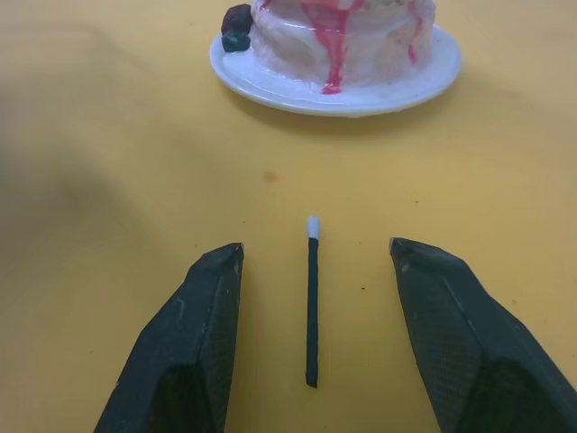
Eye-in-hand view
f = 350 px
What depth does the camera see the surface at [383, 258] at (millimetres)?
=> Around 104 mm
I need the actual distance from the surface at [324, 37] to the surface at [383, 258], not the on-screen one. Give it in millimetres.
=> Around 87 mm
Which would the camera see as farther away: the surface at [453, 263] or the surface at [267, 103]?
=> The surface at [267, 103]
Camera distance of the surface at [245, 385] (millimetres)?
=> Around 84 mm
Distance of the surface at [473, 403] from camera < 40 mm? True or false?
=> False
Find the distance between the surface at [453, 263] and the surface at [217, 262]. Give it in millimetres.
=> Around 52 mm
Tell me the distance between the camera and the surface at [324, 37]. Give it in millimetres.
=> Around 134 mm
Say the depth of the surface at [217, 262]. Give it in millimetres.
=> Around 81 mm
